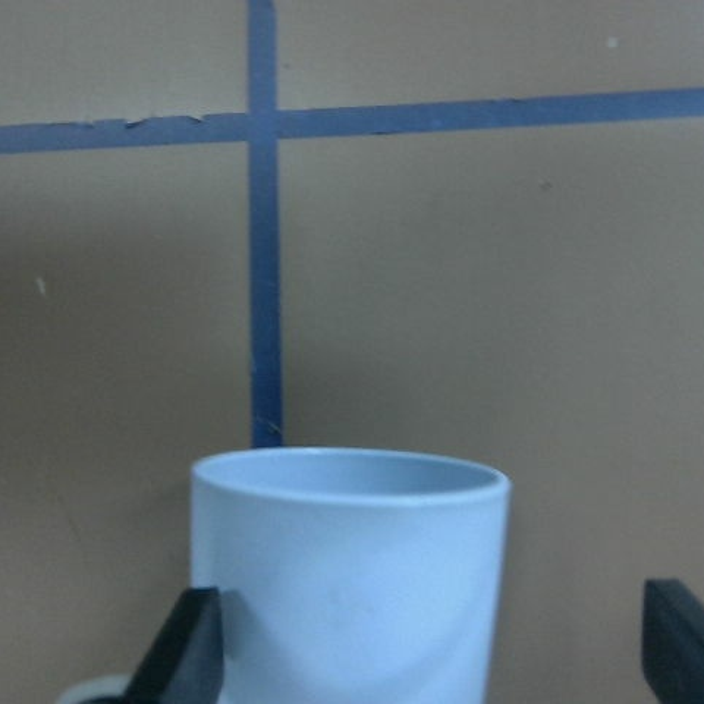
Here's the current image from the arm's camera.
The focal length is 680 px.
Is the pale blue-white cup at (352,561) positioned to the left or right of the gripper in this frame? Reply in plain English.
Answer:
Aligning the TCP with the pale blue-white cup at (352,561) requires a shift to the left.
